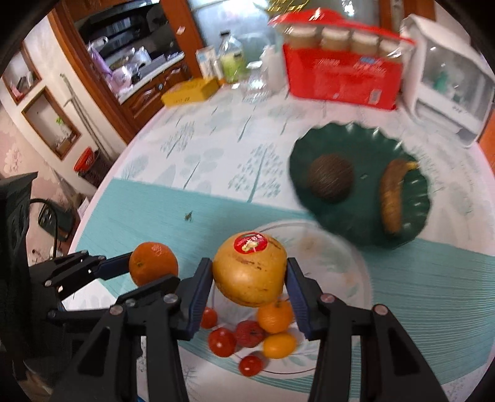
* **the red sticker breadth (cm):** 2.0
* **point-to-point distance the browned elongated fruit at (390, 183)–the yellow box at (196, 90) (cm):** 54.8
